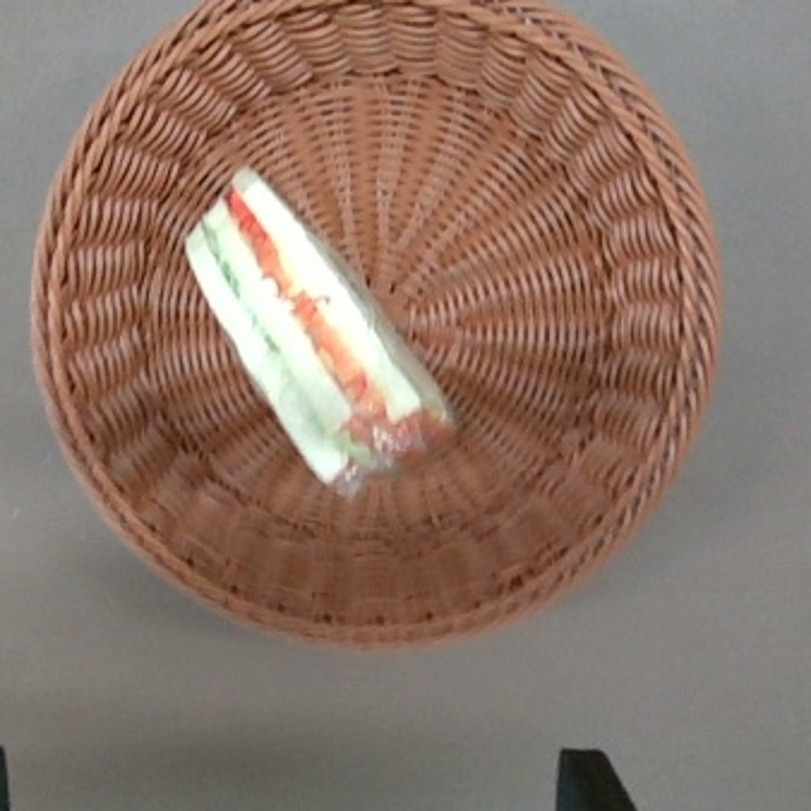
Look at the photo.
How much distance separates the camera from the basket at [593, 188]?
Roughly 41.2 cm
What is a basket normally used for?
Holding or carrying things
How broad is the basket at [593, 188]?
Roughly 29.0 cm
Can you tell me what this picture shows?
A wrapped sandwich with red and green fillings lies in a round brown wicker basket on a plain grey surface, seen from above.
